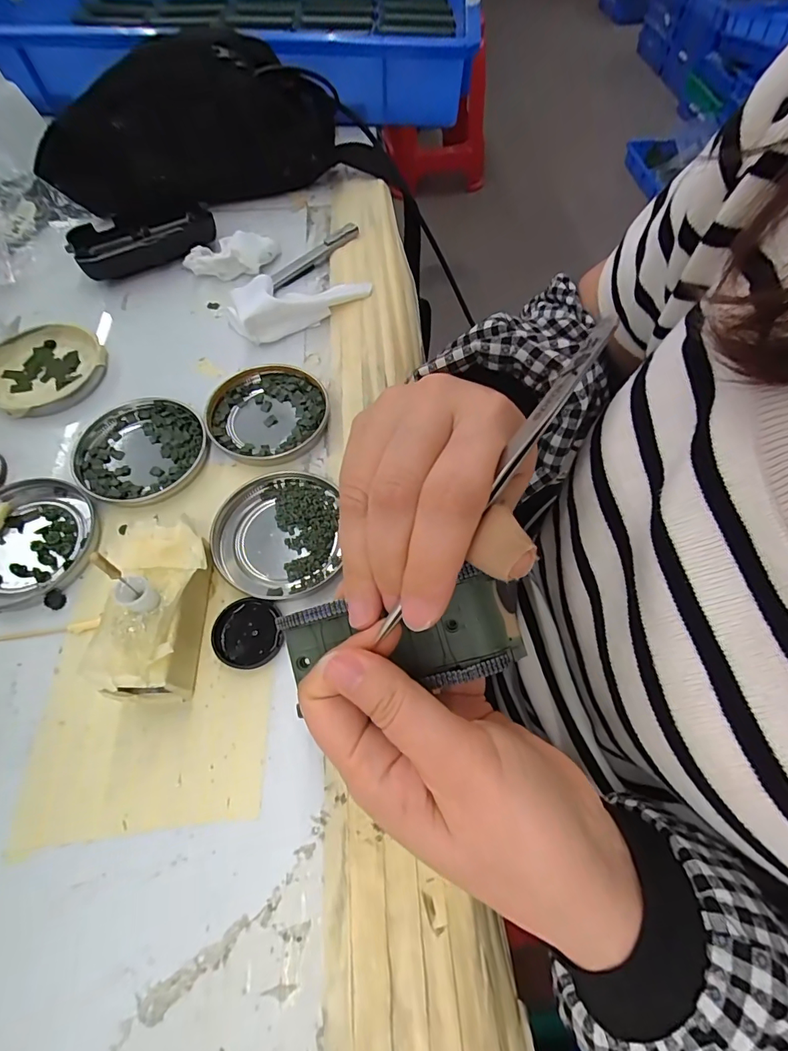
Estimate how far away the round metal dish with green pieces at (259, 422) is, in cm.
30.2
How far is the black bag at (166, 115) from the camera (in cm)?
39.5
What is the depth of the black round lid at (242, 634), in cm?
23.5
